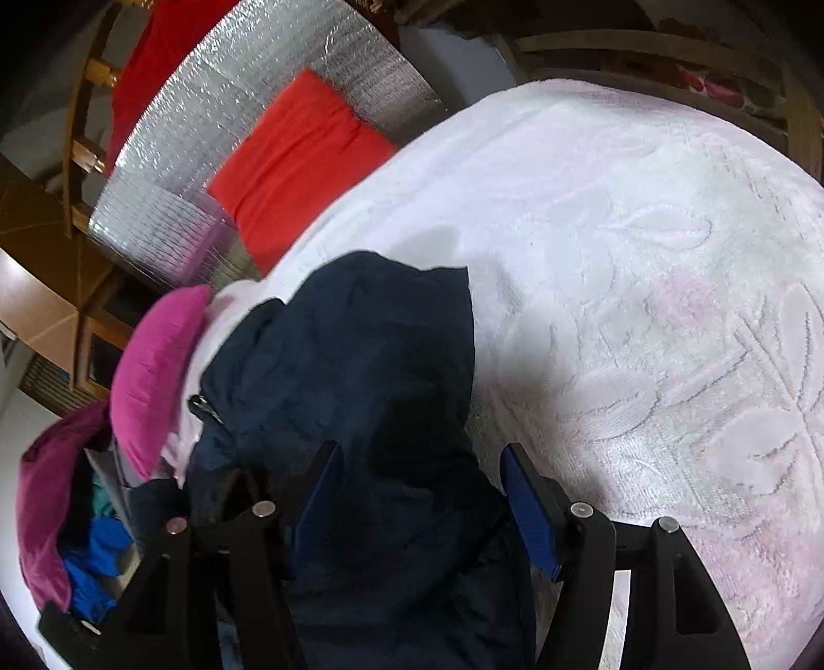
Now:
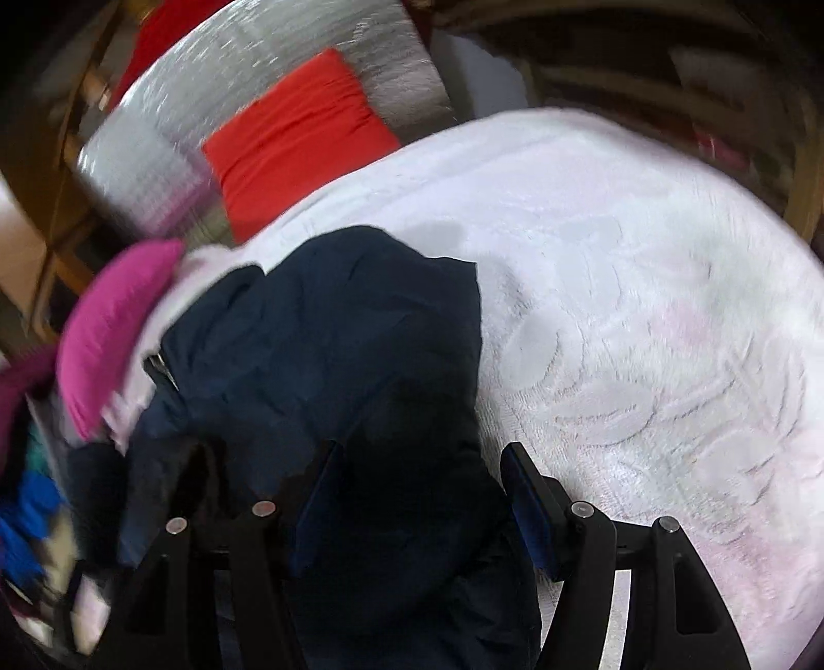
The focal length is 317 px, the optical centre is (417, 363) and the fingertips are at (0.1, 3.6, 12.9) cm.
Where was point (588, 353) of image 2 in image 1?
[584, 343]
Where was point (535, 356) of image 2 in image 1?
[531, 353]
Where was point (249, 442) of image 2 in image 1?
[284, 467]
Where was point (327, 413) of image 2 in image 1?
[341, 432]
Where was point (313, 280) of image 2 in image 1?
[323, 310]
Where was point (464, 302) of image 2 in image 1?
[454, 312]
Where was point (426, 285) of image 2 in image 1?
[419, 300]
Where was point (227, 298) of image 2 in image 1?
[253, 335]
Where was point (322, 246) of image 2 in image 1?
[323, 277]
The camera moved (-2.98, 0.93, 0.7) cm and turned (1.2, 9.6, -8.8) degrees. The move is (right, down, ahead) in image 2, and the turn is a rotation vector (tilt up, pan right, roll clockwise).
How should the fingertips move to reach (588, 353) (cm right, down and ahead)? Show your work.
In image 1: (584, 343)
Lens distortion: significant, but it mostly cancels in the depth
Corrected for the turn = (584, 343) rotated by (-1.2, -9.6, 8.8) degrees = (522, 371)
Parallax in x = 522 - 588 = -66 px
Pixels from centre = 522 - 417 = 105 px
Depth = (focal length * move right - pixels from centre * move ahead) / parallax = (317 * (-2.98) - 105 * 0.7) / (-66) = (-944.66 - 73.5) / (-66) = -1018.16 / (-66) = 15.4 cm
Right of the camera ~ 9.3 cm
Down from the camera ~ -0.5 cm
From the fingertips = (right, down, depth) - fingertips = (9.3, -0.5, 15.4) - (0.1, 3.6, 12.9) = (9.2, -4.1, 2.5) cm
Between the fingers? no
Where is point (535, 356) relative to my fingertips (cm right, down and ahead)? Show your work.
In image 1: (531, 353)
Lens distortion: small
Corrected for the turn = (531, 353) rotated by (-1.2, -9.6, 8.8) degrees = (474, 373)
Parallax in x = 474 - 535 = -61 px
Pixels from centre = 474 - 417 = 57 px
Depth = (focal length * move right - pixels from centre * move ahead) / parallax = (317 * (-2.98) - 57 * 0.7) / (-61) = (-944.66 - 39.9) / (-61) = -984.56 / (-61) = 16.1 cm
Right of the camera ~ 6.3 cm
Down from the camera ~ -0.4 cm
From the fingertips = (right, down, depth) - fingertips = (6.3, -0.4, 16.1) - (0.1, 3.6, 12.9) = (6.2, -4.0, 3.2) cm
Between the fingers? no
